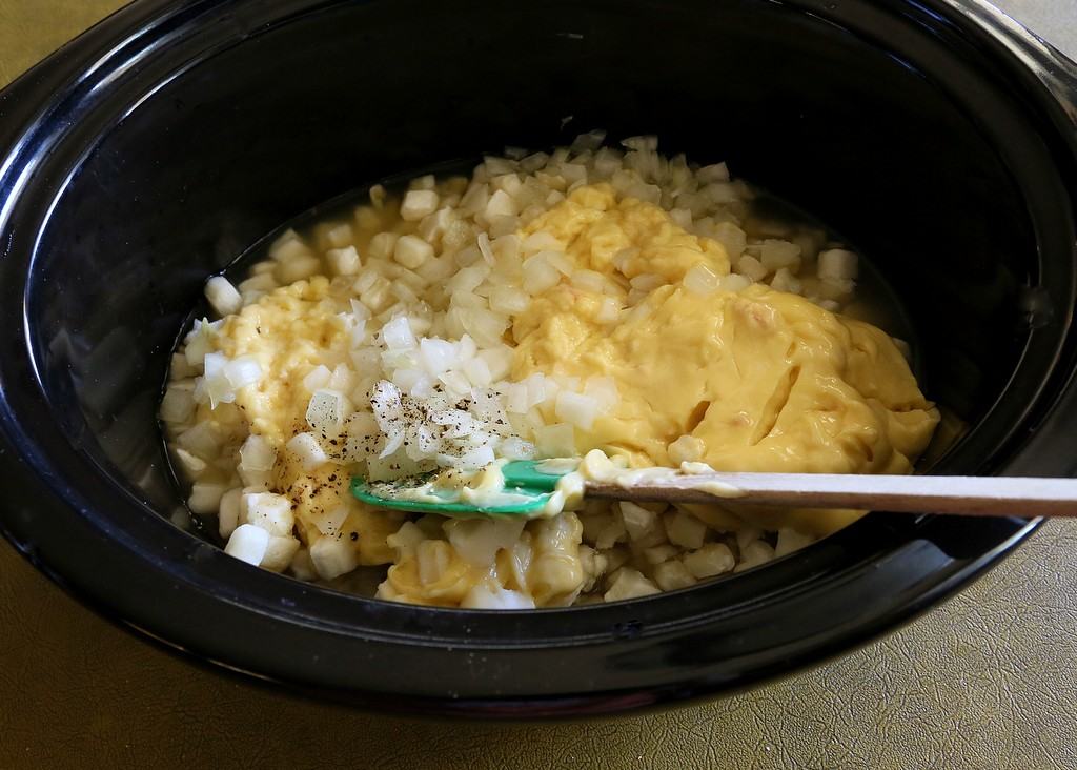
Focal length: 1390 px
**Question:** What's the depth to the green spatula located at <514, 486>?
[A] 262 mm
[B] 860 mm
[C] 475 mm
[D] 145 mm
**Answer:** [C]

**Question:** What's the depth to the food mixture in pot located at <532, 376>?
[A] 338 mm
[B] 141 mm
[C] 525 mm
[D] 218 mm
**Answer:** [C]

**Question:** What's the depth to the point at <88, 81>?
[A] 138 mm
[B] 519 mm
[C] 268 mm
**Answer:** [B]

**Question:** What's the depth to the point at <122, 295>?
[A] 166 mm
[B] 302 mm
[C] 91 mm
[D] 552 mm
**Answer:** [D]

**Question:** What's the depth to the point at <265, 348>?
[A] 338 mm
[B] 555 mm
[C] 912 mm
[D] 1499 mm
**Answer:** [B]

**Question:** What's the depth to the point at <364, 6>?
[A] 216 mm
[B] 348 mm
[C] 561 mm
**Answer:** [C]

